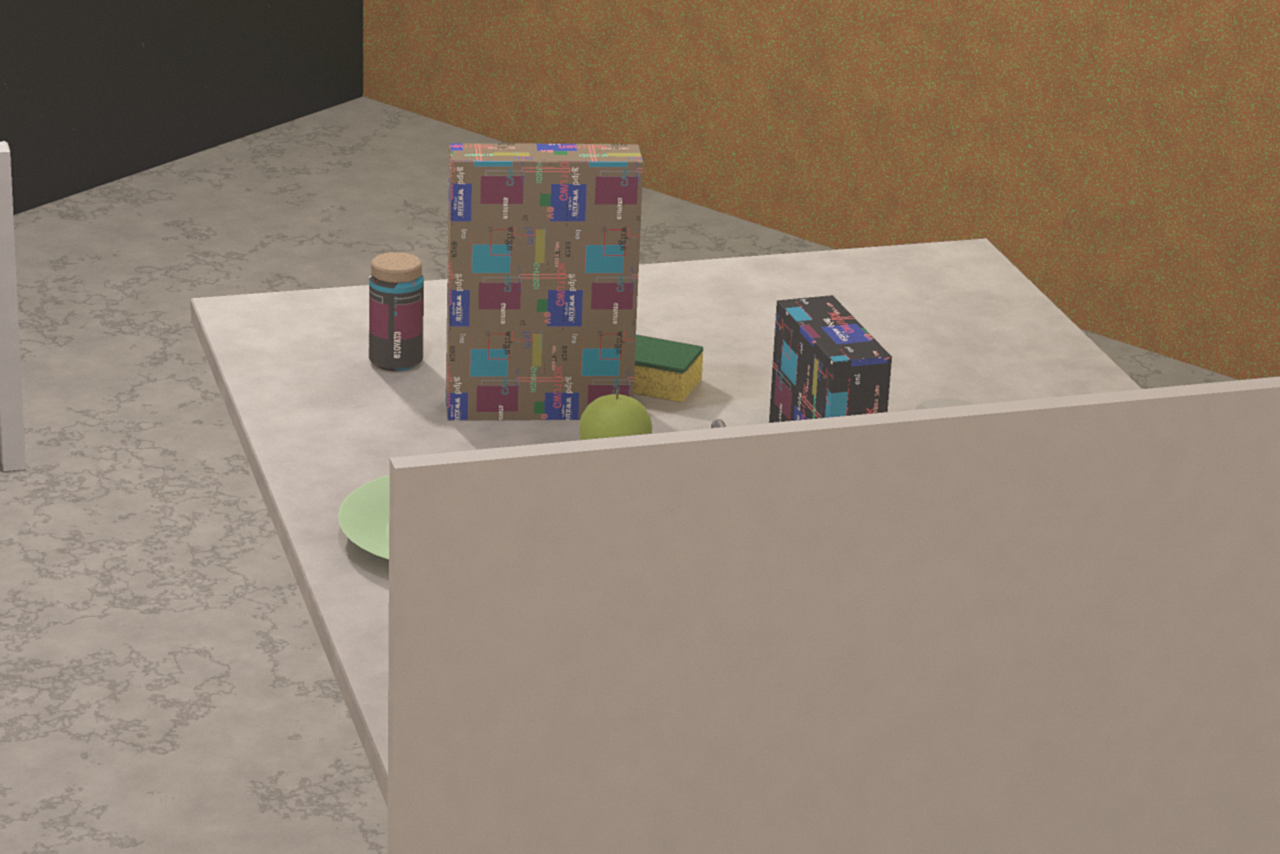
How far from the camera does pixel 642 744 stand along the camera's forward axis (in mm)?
2631

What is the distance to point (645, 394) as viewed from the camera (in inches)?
133.29

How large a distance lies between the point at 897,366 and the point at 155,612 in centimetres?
143.8

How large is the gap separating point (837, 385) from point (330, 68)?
3.613 m

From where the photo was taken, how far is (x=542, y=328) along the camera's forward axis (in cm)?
327.4

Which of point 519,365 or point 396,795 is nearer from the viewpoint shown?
point 396,795

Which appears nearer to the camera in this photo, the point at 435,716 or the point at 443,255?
the point at 435,716

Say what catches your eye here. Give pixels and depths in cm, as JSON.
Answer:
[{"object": "box", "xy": [541, 278], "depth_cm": 324.9}]

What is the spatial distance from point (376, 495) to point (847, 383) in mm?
498

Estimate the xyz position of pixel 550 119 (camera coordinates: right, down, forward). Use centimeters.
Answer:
(-18.1, -62.2, 621.2)

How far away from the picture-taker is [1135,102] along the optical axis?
5.330 metres

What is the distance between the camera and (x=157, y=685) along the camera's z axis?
14.038 ft

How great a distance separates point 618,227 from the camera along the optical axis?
3232 mm

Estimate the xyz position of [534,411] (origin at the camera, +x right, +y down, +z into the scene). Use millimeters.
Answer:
(-114, -17, 3315)

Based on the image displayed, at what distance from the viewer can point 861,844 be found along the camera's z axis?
108.04 inches

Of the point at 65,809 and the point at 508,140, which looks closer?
the point at 65,809

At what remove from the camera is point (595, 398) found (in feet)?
10.876

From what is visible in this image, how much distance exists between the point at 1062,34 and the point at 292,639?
1.861 metres
